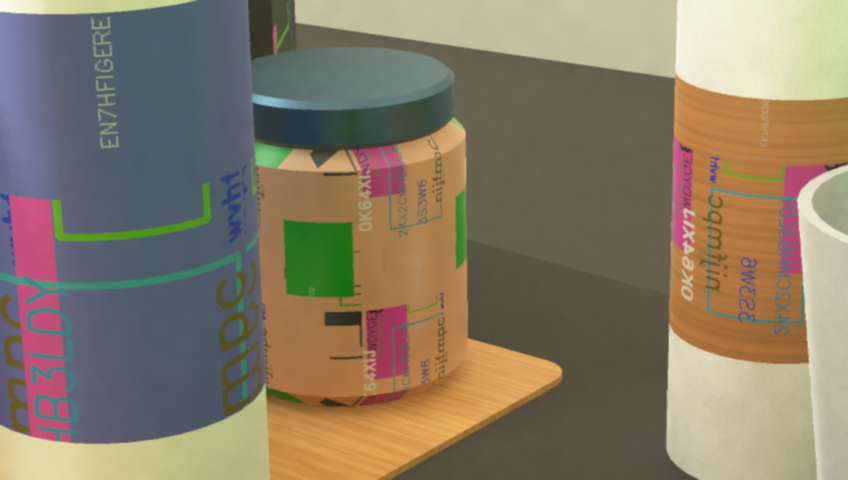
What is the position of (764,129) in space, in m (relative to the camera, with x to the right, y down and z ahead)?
(0.090, -0.029, 0.520)

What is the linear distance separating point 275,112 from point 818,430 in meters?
0.205

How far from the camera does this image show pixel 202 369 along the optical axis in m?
0.497

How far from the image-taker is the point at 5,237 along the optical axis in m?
0.482

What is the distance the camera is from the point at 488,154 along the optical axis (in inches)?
129.68

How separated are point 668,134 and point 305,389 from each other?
9.290ft

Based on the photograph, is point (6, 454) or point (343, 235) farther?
point (343, 235)

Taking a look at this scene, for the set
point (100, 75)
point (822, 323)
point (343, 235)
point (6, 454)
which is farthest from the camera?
point (343, 235)

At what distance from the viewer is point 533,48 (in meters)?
3.920

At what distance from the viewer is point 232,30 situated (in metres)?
0.483

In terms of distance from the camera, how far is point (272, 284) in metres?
0.597

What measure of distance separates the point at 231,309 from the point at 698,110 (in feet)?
0.452

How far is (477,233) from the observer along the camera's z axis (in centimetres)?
291.1

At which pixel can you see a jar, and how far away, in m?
(359, 224), 0.585 m

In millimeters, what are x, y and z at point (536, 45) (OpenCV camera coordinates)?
(224, -388, 3914)

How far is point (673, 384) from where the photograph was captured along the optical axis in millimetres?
568

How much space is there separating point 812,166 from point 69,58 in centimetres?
19.7

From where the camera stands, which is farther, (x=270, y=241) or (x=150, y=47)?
(x=270, y=241)
